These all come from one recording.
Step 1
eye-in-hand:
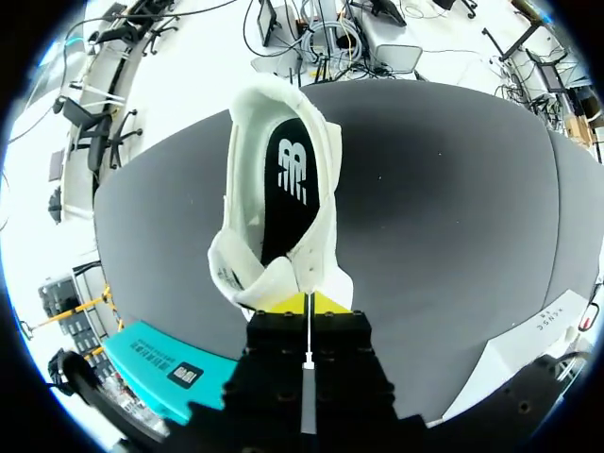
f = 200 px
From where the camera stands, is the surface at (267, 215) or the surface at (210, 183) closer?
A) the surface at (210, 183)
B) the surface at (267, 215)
B
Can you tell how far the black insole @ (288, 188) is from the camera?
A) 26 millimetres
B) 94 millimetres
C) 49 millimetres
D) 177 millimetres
D
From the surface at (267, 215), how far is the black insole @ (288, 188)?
35 millimetres
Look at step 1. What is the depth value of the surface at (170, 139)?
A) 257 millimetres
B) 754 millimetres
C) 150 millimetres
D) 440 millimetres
A
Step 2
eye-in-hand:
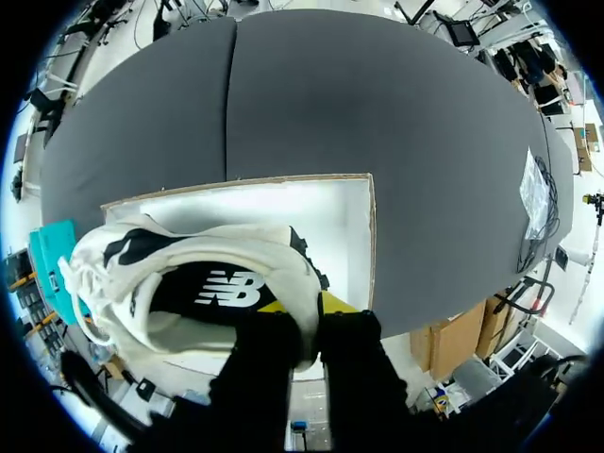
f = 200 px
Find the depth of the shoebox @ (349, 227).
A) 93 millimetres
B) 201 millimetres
B
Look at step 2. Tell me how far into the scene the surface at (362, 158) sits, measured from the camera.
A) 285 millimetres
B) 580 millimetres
A
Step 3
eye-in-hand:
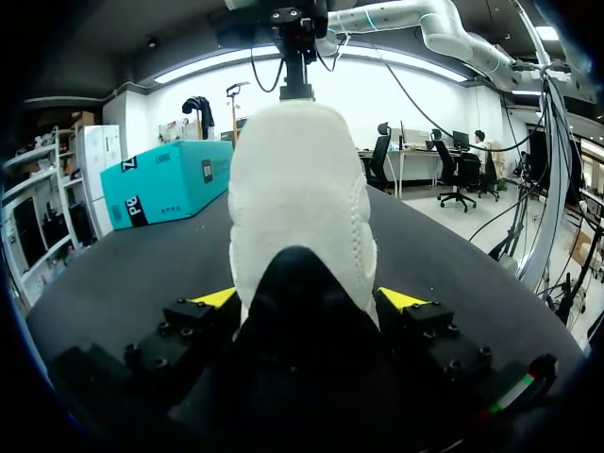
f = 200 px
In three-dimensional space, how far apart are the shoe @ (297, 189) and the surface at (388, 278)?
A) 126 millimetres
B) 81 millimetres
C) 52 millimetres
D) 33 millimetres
A
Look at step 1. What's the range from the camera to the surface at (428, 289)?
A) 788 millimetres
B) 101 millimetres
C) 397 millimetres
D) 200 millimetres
D
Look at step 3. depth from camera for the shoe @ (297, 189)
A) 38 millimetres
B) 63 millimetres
B
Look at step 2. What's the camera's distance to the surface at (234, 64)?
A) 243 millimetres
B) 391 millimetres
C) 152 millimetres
A
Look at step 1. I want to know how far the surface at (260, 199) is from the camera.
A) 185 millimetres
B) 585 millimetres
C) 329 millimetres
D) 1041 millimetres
A
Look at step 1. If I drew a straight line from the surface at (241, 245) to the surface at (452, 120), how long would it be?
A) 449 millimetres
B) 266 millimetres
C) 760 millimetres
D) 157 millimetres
B
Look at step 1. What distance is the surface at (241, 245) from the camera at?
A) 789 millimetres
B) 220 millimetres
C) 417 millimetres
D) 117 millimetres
D
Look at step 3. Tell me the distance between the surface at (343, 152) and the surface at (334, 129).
8 millimetres
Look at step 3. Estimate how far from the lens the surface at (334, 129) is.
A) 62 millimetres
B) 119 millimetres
A
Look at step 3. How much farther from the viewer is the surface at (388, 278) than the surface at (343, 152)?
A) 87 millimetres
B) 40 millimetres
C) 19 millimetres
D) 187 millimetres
A
